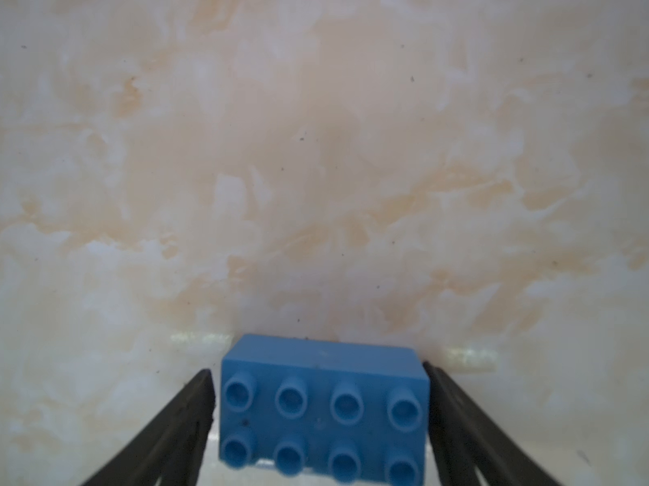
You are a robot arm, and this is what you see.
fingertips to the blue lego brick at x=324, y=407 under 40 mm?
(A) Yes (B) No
A
